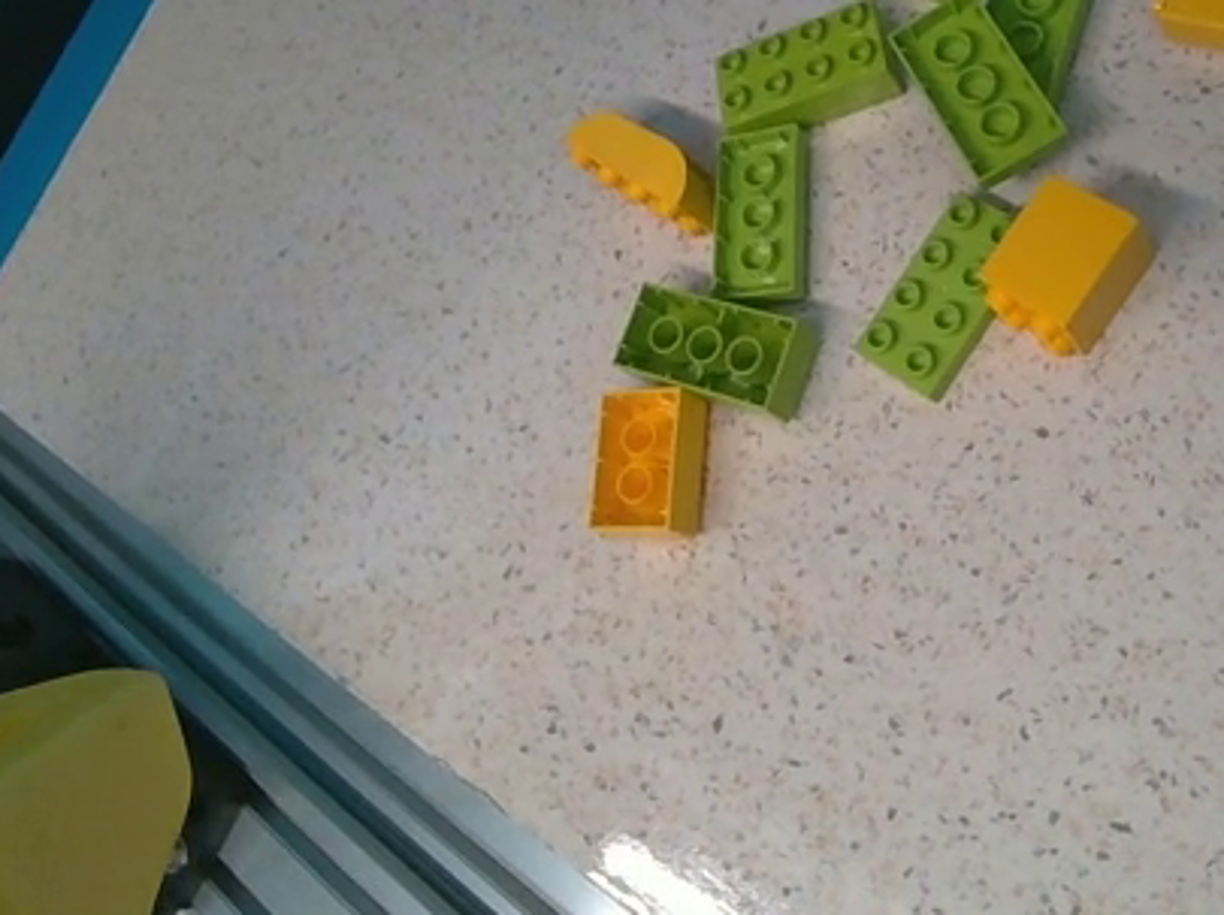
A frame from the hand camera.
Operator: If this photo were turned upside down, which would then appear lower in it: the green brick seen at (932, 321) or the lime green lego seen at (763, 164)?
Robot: The lime green lego.
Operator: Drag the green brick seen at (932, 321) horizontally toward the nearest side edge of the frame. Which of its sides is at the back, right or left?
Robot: Left.
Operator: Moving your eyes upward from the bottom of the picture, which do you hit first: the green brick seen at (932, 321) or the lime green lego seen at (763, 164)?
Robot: The green brick.
